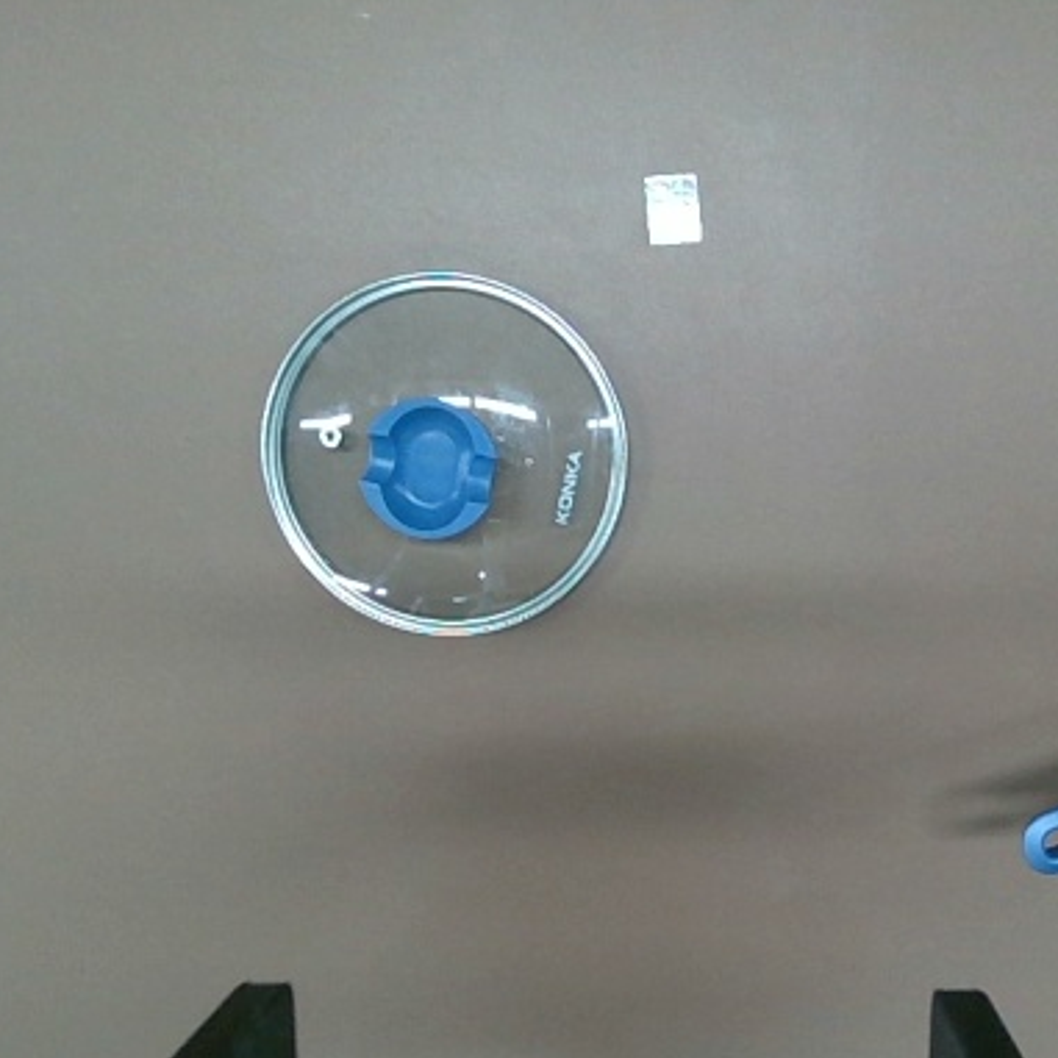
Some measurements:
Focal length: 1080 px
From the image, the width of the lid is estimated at 17.1 cm.
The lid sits 47.0 cm from the camera.
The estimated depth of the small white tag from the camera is 49.9 cm.
